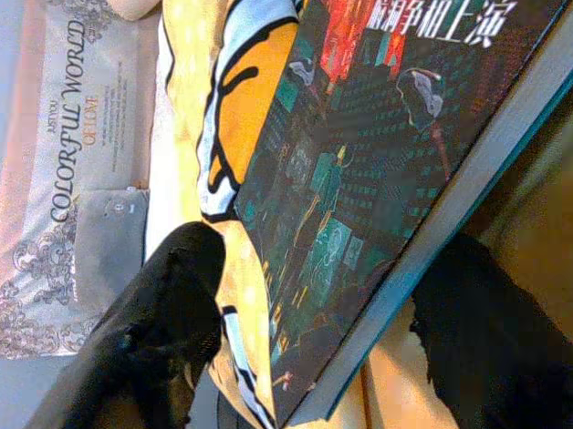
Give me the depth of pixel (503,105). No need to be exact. 6 centimetres
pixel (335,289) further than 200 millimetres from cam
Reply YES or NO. NO
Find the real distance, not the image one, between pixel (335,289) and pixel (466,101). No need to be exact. 6 centimetres
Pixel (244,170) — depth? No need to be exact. 23 centimetres
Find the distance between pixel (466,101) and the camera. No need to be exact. 7 centimetres
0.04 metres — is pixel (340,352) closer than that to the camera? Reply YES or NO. NO
